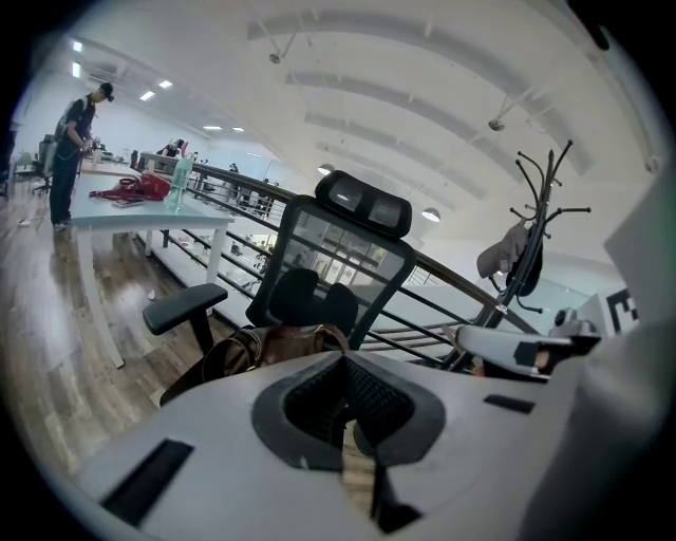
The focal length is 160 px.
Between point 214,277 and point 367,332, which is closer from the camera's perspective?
point 367,332

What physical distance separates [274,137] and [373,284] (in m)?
4.717

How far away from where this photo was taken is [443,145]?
2.480m

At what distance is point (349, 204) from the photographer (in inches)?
21.79

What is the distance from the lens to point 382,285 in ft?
1.828

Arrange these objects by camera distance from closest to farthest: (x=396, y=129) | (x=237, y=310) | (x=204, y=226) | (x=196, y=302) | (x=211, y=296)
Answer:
1. (x=196, y=302)
2. (x=211, y=296)
3. (x=204, y=226)
4. (x=237, y=310)
5. (x=396, y=129)

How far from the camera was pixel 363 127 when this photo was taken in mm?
3108

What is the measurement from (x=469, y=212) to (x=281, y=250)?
5270mm

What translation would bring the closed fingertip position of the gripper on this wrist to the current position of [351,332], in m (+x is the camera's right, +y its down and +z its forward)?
(0.034, 0.168, 0.436)

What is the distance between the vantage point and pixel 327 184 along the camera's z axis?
1.693 feet

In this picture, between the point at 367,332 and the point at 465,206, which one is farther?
the point at 465,206

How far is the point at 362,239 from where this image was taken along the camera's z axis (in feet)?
1.826

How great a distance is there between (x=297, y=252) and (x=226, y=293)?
0.872 feet

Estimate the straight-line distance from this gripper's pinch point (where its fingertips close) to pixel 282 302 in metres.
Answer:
0.485

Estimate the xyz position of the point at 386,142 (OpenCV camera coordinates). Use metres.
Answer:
(1.170, -3.231, 3.274)

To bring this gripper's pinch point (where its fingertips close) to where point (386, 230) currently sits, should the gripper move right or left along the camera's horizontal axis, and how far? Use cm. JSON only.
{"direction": "right", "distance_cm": 15.6}

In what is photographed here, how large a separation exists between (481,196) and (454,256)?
1.833 meters

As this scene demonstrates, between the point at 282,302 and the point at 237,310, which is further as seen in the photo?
the point at 237,310

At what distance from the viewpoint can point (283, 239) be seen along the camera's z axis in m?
0.546

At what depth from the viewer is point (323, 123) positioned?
11.111ft

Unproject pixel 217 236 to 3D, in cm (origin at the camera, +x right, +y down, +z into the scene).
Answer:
(-72.1, -20.3, 79.3)

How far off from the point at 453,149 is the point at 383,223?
373.5 cm

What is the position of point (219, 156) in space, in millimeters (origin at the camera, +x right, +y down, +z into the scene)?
(-3899, -3695, 3770)

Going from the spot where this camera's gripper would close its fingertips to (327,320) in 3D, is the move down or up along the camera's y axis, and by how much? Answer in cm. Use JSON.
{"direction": "down", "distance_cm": 12.5}

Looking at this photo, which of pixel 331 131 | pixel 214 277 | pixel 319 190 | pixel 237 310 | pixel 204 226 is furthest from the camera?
pixel 331 131

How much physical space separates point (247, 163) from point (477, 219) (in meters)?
7.145

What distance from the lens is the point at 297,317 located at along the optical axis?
21.45 inches
